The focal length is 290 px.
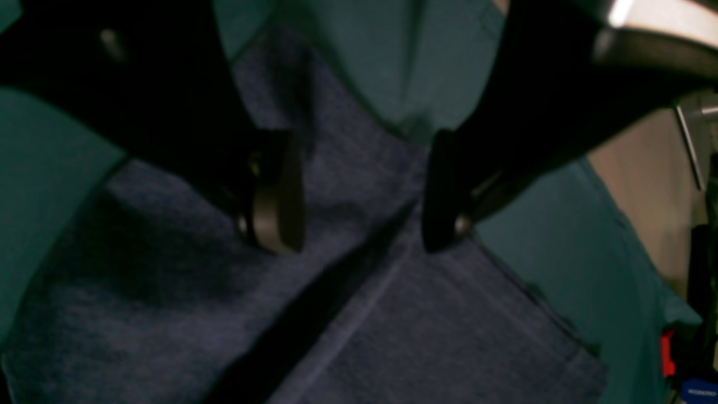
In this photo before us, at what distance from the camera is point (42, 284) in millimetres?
100

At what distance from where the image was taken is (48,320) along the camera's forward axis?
0.10 meters

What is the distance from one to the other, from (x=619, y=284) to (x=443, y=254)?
0.808 ft

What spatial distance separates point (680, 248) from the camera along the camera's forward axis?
423 mm

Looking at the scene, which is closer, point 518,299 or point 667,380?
point 518,299

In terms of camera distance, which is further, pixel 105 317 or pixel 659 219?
pixel 659 219

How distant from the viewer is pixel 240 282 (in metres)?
0.13

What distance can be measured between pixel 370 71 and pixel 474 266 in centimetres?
15.0

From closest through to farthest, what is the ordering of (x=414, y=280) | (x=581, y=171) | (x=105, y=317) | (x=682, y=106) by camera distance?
(x=105, y=317) → (x=414, y=280) → (x=581, y=171) → (x=682, y=106)

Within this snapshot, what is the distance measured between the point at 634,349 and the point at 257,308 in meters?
0.40

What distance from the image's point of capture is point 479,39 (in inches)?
9.06

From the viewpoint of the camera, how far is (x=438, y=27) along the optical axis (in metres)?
0.21

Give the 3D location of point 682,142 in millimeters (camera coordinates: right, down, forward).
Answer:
(534, -98, 478)

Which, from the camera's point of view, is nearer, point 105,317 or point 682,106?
point 105,317

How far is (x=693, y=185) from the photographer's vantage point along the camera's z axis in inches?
19.42

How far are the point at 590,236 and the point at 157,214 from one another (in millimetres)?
349

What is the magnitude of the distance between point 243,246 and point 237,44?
0.10 m

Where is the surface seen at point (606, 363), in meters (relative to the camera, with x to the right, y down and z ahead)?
(0.234, 0.153, 0.282)

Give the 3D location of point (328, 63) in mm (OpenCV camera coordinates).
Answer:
(-17, -77, 162)

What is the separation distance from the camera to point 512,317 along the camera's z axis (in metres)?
0.22

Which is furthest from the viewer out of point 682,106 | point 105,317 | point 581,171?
point 682,106

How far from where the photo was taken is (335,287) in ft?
0.50

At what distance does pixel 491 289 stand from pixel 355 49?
186 millimetres
